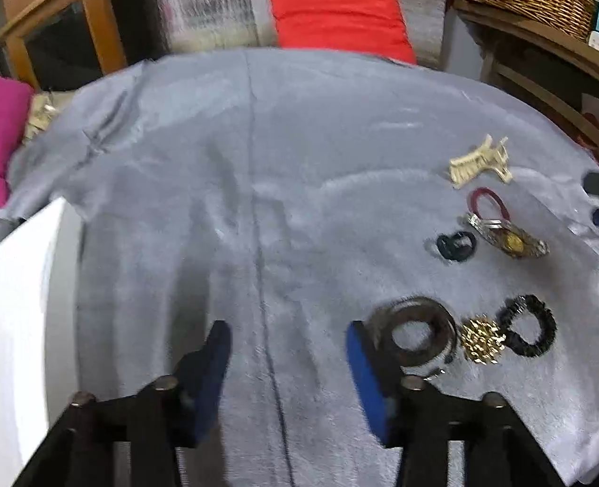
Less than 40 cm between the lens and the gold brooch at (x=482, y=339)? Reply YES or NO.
YES
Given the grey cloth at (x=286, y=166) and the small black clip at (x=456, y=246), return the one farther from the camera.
The grey cloth is farther.
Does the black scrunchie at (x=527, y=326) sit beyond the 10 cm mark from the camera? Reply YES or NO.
YES
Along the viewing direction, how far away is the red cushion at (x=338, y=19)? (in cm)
63.7 cm from the camera.
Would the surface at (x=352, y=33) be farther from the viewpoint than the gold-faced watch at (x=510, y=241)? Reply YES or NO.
YES
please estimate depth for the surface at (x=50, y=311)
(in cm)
Its depth is about 15.8 cm.
